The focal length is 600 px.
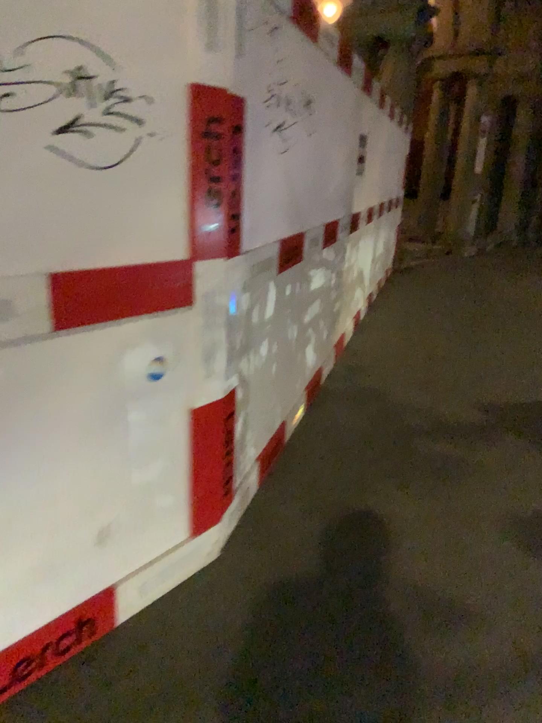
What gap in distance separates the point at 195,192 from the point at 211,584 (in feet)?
4.44

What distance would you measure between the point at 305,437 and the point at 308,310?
726 mm

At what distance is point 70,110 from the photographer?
57.0 inches

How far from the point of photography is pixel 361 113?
4.52 meters

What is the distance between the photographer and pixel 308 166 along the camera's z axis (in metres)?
2.96

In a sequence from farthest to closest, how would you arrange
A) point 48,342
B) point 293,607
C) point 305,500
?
point 305,500, point 293,607, point 48,342

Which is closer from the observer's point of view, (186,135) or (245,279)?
(186,135)

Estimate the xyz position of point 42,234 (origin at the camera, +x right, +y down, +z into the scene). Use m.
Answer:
(-0.56, -0.29, 1.46)

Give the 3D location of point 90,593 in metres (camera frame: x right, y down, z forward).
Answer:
(-0.55, 0.73, 1.83)

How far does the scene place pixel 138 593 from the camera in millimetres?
1978

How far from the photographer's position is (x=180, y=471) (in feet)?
6.74

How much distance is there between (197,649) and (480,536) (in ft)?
4.27

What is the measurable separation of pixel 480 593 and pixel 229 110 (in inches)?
73.9

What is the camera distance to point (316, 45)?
9.31 ft

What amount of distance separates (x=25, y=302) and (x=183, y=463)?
839 millimetres

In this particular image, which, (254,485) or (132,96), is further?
(254,485)

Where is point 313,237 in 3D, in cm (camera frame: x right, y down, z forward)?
(24, -64, 328)

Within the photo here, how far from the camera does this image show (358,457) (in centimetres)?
317

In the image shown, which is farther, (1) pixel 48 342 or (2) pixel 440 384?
(2) pixel 440 384

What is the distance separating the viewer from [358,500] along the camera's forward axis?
2.74 metres

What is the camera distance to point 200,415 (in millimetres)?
2074

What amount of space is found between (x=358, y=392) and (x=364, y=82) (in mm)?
2379

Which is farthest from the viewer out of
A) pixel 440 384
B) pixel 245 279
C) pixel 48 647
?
pixel 440 384
